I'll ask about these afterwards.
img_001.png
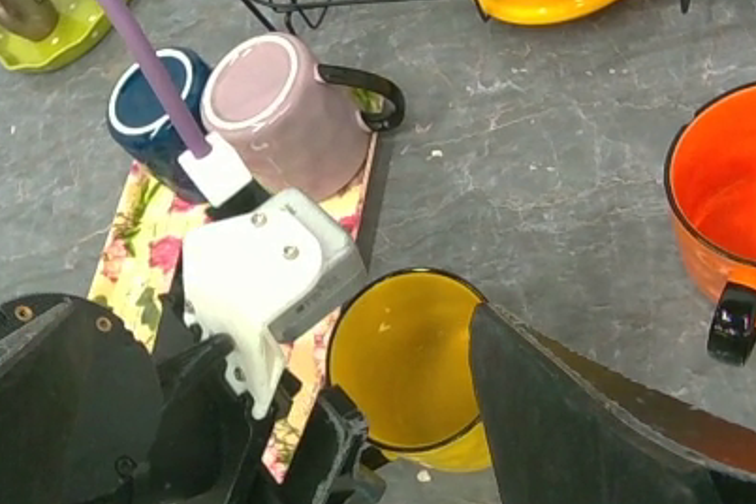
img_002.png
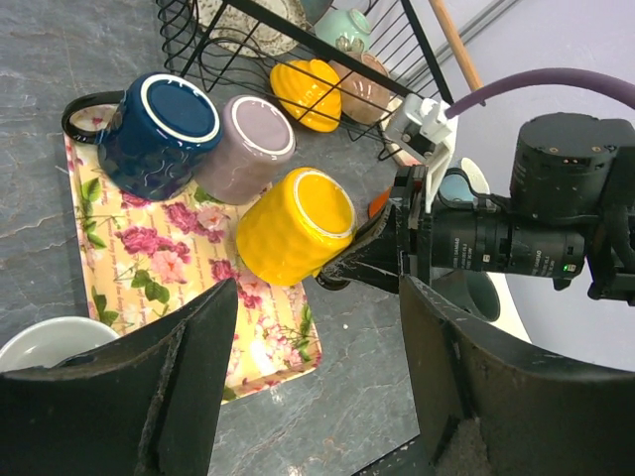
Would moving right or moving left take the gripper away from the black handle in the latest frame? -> right
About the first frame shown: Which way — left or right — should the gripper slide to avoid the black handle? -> left
